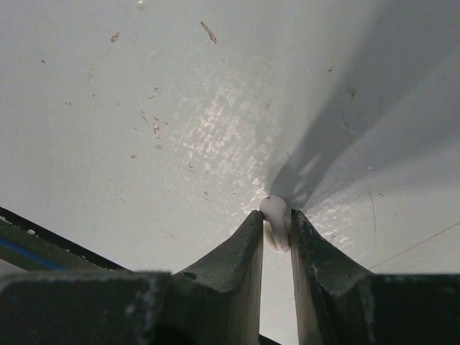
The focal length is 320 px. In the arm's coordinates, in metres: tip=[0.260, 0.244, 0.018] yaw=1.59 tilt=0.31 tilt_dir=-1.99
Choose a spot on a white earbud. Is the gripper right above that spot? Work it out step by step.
White earbud: at (274, 209)
Where the gripper would land: (277, 213)
Error right in the picture ~ -0.002 m
Error up in the picture ~ 0.001 m
Picture right, in the arm's axes = (cos(yaw), sin(yaw)) = (cos(1.59), sin(1.59)) = (-0.019, 1.000)
Picture up, in the arm's axes = (-sin(yaw), cos(yaw)) = (-1.000, -0.019)
Move = error right * picture right + error up * picture up = -0.002 * (-0.019, 1.000) + 0.001 * (-1.000, -0.019) = (-0.001, -0.002) m
Goal = tip + move = (0.260, 0.244) + (-0.001, -0.002) = (0.259, 0.242) m
Length of the move = sqrt((-0.001)**2 + (-0.002)**2) = 0.002 m
Lined up (within 0.02 m)? 0.002 < 0.02, so yes
